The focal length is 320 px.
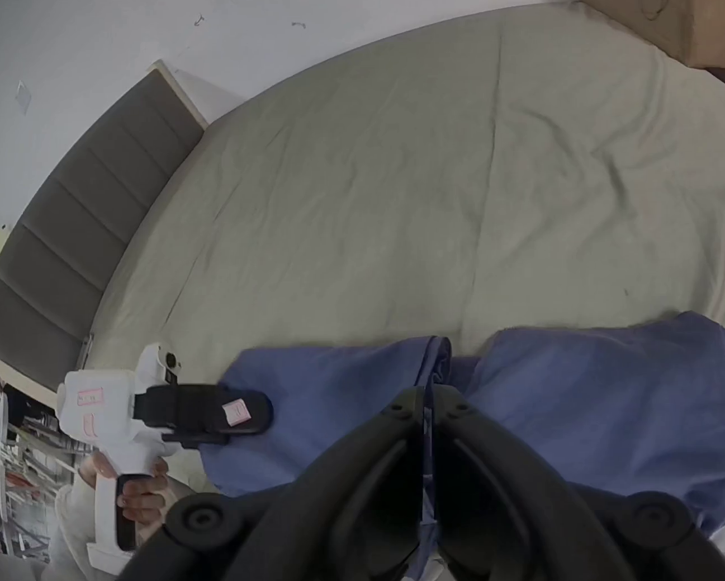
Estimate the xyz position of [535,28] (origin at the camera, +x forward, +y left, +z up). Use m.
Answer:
(0.488, -0.375, 0.612)

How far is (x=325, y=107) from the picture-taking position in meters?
0.626

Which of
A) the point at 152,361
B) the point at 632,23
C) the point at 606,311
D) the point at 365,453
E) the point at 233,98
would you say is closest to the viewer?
the point at 365,453

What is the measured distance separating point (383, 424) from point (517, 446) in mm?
38

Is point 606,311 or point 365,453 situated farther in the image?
point 606,311

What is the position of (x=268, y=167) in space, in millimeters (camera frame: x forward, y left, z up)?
(573, 189, 230)

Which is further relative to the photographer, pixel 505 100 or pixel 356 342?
pixel 505 100

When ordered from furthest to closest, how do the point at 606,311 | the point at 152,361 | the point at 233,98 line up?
the point at 233,98 → the point at 152,361 → the point at 606,311

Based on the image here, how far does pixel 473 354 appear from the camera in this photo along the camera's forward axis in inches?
9.36

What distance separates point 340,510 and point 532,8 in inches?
44.33

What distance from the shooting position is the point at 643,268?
0.638 ft

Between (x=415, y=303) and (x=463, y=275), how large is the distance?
51 millimetres

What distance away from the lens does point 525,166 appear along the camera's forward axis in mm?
304

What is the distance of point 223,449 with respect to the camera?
250 millimetres

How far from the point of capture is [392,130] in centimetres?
45.3

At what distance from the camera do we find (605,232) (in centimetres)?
22.6

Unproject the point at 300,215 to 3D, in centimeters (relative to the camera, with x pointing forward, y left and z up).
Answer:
(43.6, 8.9, 10.3)

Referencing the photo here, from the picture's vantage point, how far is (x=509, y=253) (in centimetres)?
26.4

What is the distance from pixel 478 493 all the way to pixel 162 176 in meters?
1.265

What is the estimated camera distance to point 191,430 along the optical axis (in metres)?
0.235

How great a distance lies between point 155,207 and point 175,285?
542mm

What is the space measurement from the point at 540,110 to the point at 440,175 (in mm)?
183
